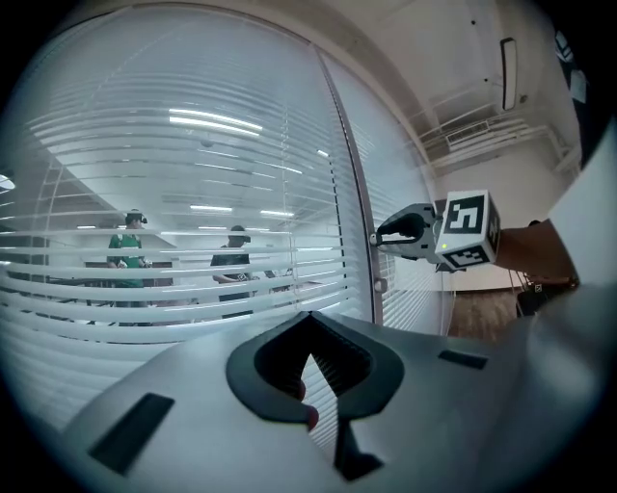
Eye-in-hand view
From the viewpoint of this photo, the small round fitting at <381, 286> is 11 in away.
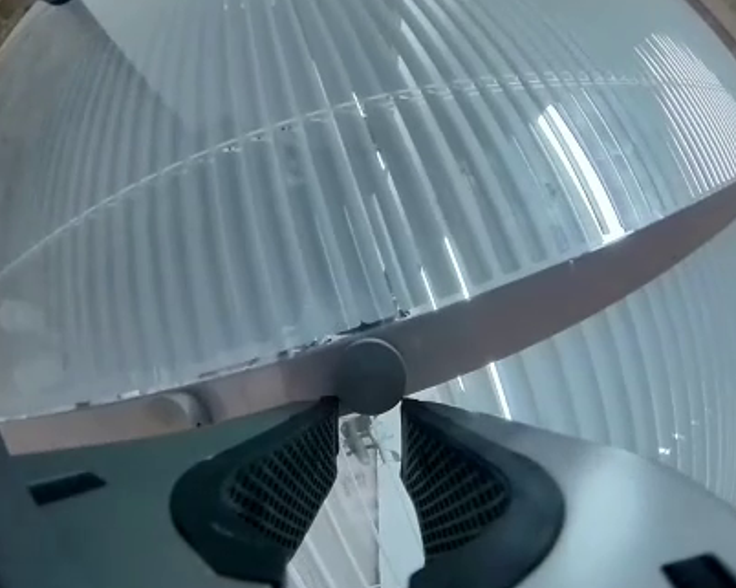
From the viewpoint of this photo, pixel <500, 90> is 7 in away.
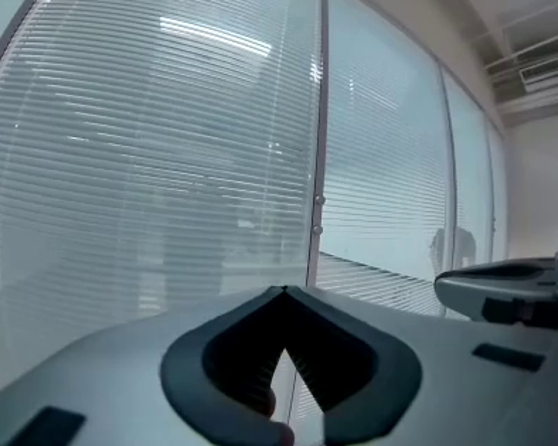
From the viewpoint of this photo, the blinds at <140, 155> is 19 in away.
